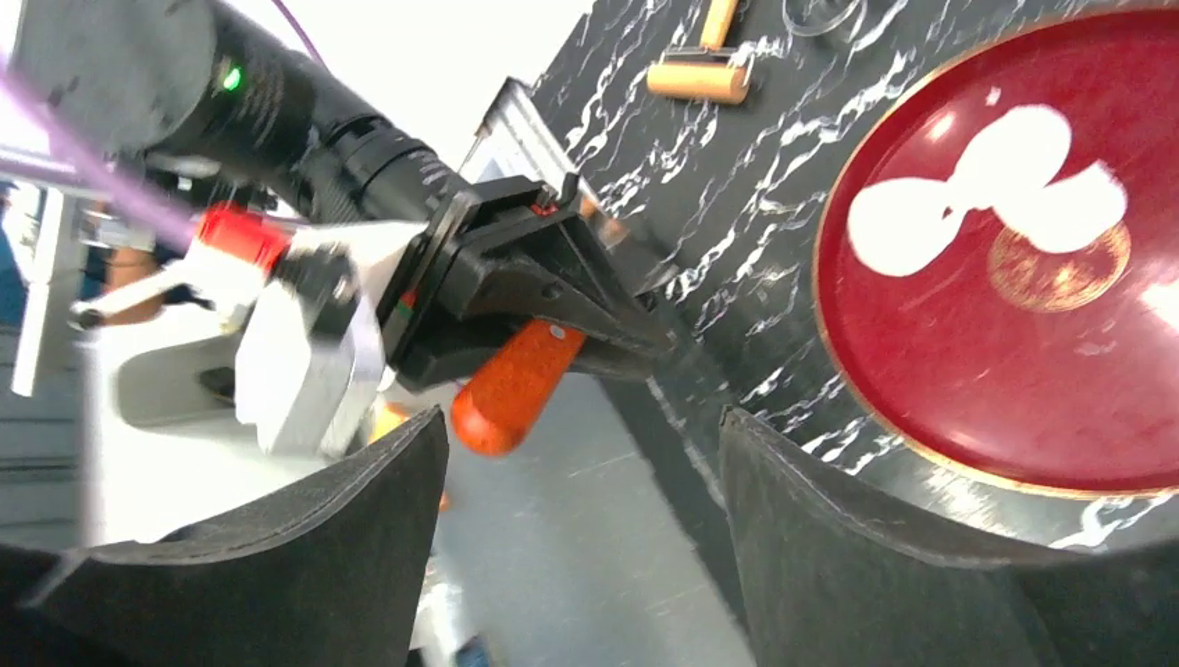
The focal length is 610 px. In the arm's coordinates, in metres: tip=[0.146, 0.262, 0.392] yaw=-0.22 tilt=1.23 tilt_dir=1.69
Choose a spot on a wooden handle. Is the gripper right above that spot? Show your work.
Wooden handle: at (497, 406)
Going straight down, the gripper lands at: (935, 447)
Gap right in the image: about -0.043 m
Gap up in the image: about 0.006 m
Image right, in the arm's axes = (cos(yaw), sin(yaw)) = (cos(-0.22), sin(-0.22)) = (0.976, -0.218)
Image up, in the arm's axes = (-sin(yaw), cos(yaw)) = (0.218, 0.976)
Move = gap right * image right + gap up * image up = -0.043 * (0.976, -0.218) + 0.006 * (0.218, 0.976) = (-0.041, 0.015) m
Target = tip + move = (0.146, 0.262) + (-0.041, 0.015) = (0.105, 0.277) m
Length of the move = sqrt((-0.041)^2 + 0.015^2) = 0.044 m
Lined up (within 0.02 m)? 0.044 >= 0.02, so no
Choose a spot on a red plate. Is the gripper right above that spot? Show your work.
Red plate: at (1000, 334)
Going straight down, the gripper lands at: (935, 447)
Gap right in the image: about 0.048 m
Gap up in the image: about 0.073 m
Image right, in the arm's axes = (cos(yaw), sin(yaw)) = (cos(-0.22), sin(-0.22)) = (0.976, -0.218)
Image up, in the arm's axes = (-sin(yaw), cos(yaw)) = (0.218, 0.976)
Move = gap right * image right + gap up * image up = 0.048 * (0.976, -0.218) + 0.073 * (0.218, 0.976) = (0.063, 0.061) m
Target = tip + move = (0.146, 0.262) + (0.063, 0.061) = (0.209, 0.323) m
Length of the move = sqrt(0.063^2 + 0.061^2) = 0.088 m
Lined up (within 0.02 m)? 0.088 >= 0.02, so no
